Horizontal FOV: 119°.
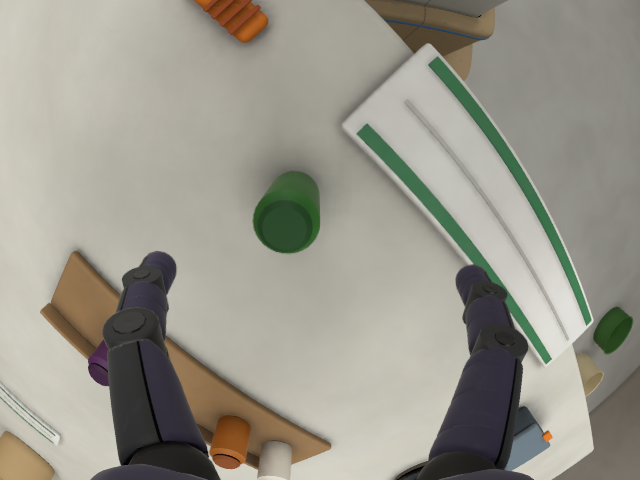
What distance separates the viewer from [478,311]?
0.101 m

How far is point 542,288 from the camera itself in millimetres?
324

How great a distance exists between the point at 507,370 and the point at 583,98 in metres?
1.555

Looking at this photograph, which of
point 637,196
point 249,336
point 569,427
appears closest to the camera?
point 249,336

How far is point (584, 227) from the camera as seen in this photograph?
1138 mm

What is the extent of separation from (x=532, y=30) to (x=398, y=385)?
135.6 centimetres

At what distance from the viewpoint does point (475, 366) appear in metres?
0.074

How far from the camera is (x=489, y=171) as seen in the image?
0.272m

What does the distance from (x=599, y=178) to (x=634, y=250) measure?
715 millimetres

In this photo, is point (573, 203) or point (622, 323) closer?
point (573, 203)

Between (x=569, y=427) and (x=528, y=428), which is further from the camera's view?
(x=569, y=427)

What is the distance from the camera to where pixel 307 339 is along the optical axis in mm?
359

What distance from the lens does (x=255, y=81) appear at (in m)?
0.252

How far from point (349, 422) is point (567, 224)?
138.4cm

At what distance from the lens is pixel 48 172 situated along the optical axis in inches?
10.79

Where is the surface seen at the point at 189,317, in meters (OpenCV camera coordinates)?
(-0.161, 0.096, 0.348)

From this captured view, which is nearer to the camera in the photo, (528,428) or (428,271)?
(428,271)

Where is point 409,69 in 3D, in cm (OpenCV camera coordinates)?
(8.0, -15.2, 23.8)

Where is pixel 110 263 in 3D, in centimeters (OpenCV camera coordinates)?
(-26.1, 2.9, 32.1)

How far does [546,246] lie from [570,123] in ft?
3.826

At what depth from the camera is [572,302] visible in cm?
33.8

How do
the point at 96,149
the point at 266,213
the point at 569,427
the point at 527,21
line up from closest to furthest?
the point at 266,213 < the point at 96,149 < the point at 569,427 < the point at 527,21

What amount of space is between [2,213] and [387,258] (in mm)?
565
